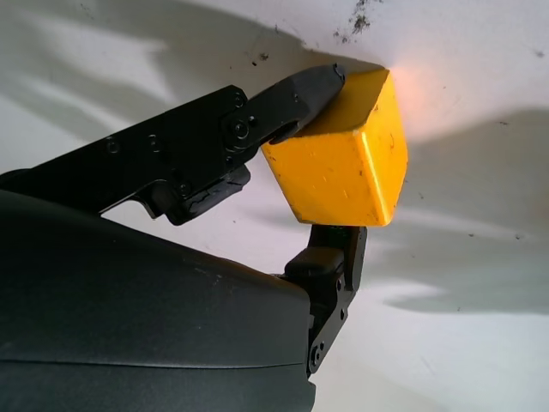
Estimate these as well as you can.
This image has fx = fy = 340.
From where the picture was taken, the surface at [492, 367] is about 409 millimetres away.
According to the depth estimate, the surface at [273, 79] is 171 millimetres from the camera.
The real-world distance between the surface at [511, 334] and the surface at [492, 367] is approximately 125 millimetres.
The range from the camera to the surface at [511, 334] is 318 millimetres.
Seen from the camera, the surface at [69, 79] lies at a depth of 226 millimetres.
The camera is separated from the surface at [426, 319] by 367 millimetres.
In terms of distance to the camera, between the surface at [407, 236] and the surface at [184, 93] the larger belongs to the surface at [407, 236].
